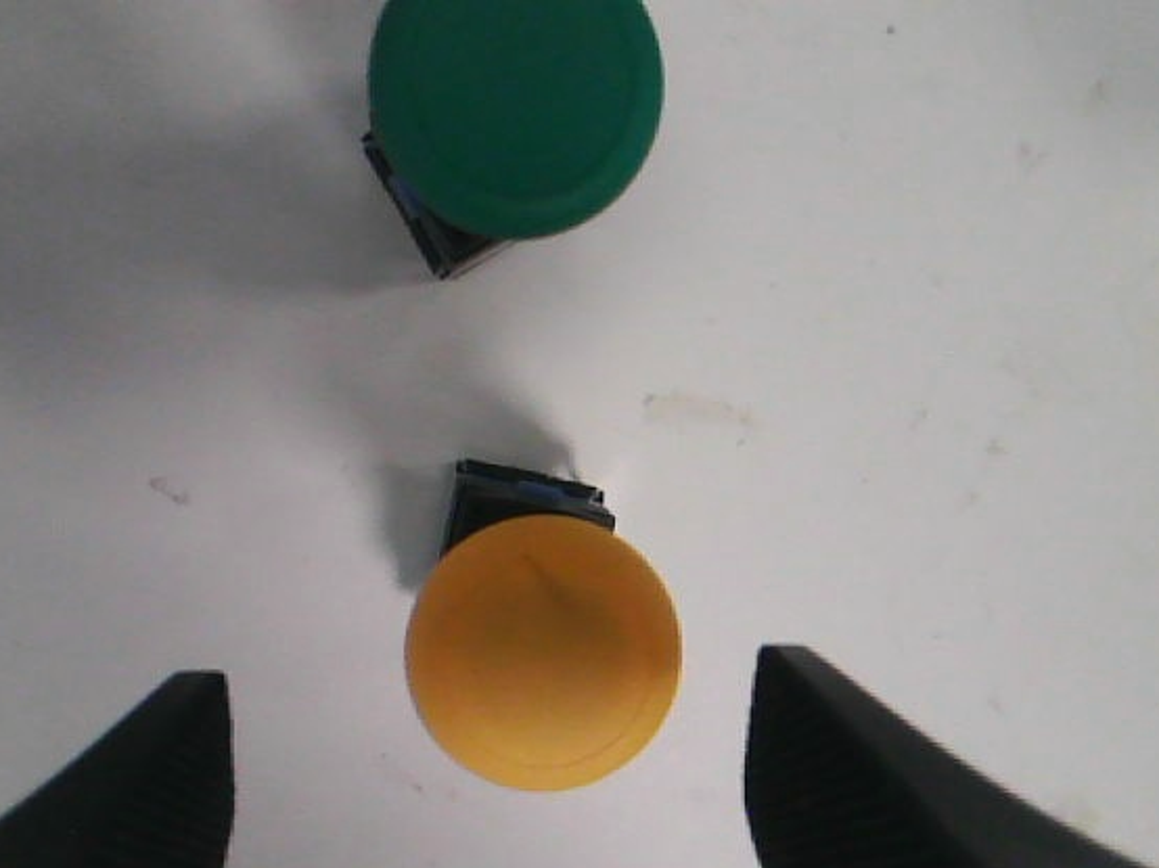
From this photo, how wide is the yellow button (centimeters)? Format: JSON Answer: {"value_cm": 4}
